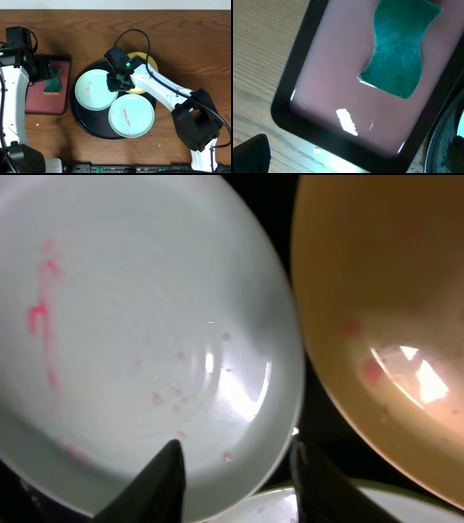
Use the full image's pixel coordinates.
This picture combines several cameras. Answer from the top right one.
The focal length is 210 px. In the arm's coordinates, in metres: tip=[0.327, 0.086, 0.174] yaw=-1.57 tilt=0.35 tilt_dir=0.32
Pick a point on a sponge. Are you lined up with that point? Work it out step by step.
Sponge: pixel (401, 42)
Spot straight below the gripper: (372, 86)
Gap right in the image ≈ 0.032 m
Gap up in the image ≈ 0.052 m
Image right, in the arm's axes = (cos(yaw), sin(yaw)) = (cos(-1.57), sin(-1.57)) = (0.001, -1.000)
Image up, in the arm's axes = (-sin(yaw), cos(yaw)) = (1.000, 0.001)
Move = gap right × image right + gap up × image up = 0.032 × (0.001, -1.000) + 0.052 × (1.000, 0.001) = (0.052, -0.032) m
New position = tip + move = (0.327, 0.086) + (0.052, -0.032) = (0.379, 0.054) m
Length of the move = √(0.052² + (-0.032)²) = 0.061 m
Lined up (within 0.02 m)? 0.061 ≥ 0.02, so no
